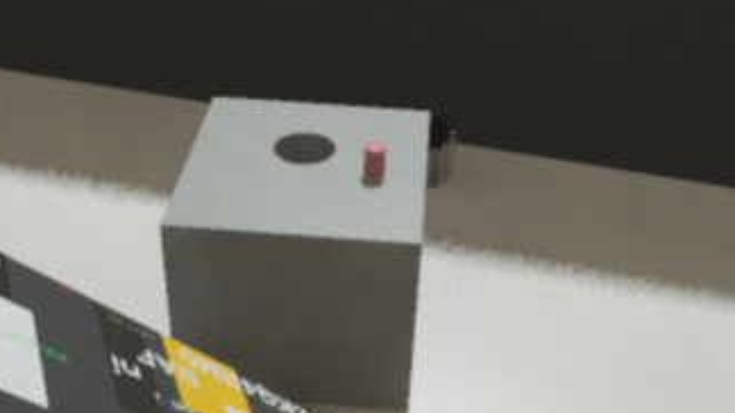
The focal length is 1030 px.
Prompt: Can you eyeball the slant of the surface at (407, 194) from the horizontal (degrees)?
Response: 0°

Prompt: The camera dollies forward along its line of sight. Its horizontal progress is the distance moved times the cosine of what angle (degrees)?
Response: 34°

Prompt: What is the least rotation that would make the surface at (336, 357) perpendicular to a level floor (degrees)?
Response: 0°

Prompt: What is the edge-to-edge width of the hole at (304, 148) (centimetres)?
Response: 2.3 centimeters

